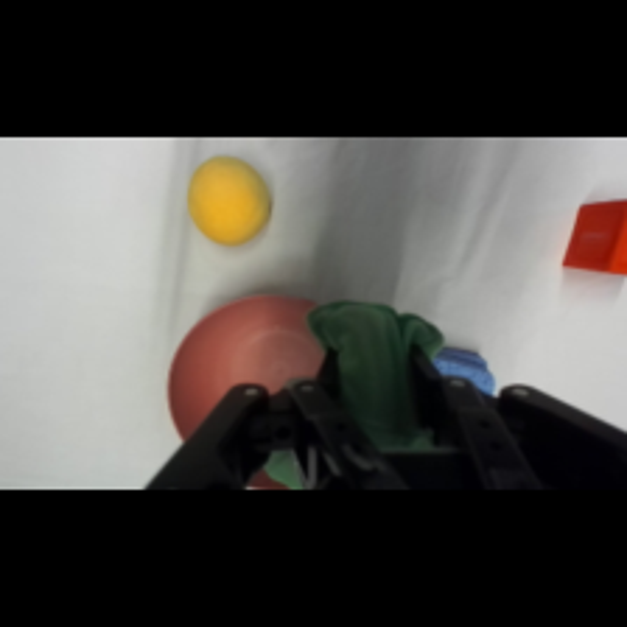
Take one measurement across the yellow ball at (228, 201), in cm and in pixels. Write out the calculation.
Real size ≈ 6.1 cm
Edges: (188, 201), (270, 201)
Apparent size = 270 − 188 = 82 px
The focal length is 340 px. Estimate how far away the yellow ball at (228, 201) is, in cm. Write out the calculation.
Depth = focal length × real size ÷ apparent size = 340 × 6.1 ÷ 82 = 25.3 cm
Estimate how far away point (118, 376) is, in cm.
33.9
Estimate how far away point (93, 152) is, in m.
0.294
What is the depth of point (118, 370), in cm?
33.8
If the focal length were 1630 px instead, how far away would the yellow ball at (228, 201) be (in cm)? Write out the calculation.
Depth = focal length × real size ÷ apparent size = 1630 × 6.1 ÷ 82 = 121.3 cm
